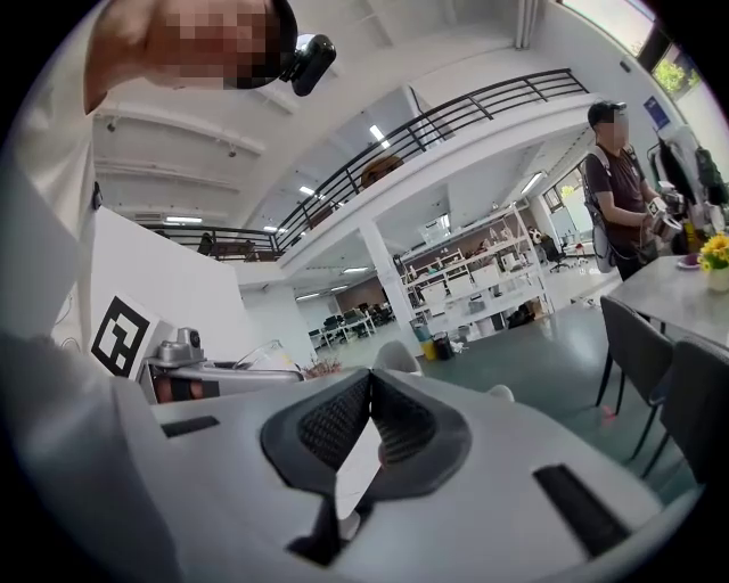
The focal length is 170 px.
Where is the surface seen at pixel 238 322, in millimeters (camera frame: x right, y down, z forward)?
(-1271, 353, 1422)

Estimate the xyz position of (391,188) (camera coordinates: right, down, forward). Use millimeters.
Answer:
(333, -1493, 2397)

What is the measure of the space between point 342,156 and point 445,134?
12.711ft

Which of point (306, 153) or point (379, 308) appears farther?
point (379, 308)

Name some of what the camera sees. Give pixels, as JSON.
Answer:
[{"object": "yellow flowers", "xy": [715, 247]}]

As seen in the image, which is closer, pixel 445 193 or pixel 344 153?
pixel 445 193

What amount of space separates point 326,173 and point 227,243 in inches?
157.91

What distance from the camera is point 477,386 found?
1344mm

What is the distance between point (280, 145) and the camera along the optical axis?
3498 millimetres

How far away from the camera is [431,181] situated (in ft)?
6.992

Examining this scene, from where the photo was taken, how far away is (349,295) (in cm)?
751.6

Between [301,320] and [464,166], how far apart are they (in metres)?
5.619

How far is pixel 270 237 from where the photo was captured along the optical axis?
3.981 m

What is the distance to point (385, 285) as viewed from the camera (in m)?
2.666

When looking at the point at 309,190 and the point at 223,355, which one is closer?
the point at 223,355

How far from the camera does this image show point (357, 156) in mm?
2773

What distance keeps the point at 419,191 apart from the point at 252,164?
17.096 feet

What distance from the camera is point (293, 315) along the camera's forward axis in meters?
5.145
